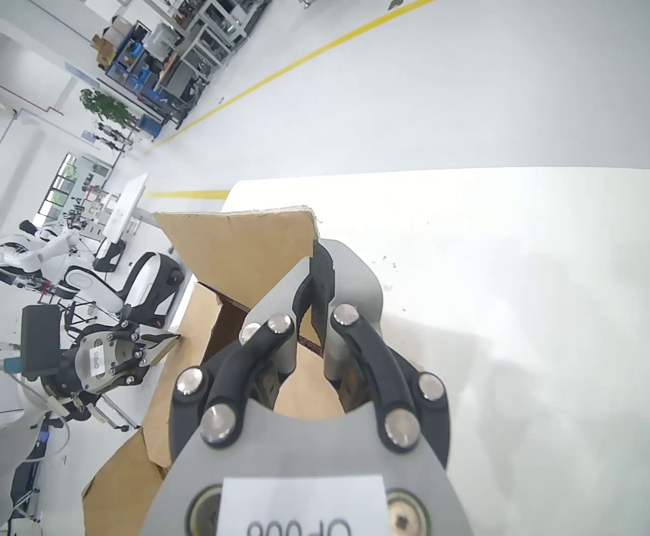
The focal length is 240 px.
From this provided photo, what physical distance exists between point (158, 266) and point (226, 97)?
2655 millimetres

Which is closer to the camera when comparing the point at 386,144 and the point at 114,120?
the point at 386,144

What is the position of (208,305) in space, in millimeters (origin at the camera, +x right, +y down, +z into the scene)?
(-146, 64, 331)

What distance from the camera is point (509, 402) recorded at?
22.2 centimetres

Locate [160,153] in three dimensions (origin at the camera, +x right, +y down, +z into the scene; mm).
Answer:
(-3137, -2150, 4838)

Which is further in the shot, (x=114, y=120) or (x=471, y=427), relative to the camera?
(x=114, y=120)

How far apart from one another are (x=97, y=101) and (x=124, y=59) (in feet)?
3.434

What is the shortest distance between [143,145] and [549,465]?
726.8 centimetres

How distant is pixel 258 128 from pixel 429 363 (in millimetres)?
2571

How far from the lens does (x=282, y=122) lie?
205.9cm

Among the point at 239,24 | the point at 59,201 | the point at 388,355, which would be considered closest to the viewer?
the point at 388,355

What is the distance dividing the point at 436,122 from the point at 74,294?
270.3 cm

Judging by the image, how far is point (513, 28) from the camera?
0.999 m

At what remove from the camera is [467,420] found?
9.39 inches

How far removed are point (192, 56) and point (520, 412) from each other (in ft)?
19.315

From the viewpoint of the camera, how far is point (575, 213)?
23.0 centimetres

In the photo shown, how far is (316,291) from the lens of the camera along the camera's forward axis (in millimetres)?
112

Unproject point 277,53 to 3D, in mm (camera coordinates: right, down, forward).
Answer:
(-441, -2388, 2723)

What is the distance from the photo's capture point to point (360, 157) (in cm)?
135.8

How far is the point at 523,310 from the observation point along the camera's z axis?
9.35 inches

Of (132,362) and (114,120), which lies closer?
(132,362)

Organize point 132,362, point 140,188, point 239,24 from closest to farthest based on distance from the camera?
point 132,362 < point 140,188 < point 239,24

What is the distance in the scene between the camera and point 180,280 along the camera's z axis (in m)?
2.198
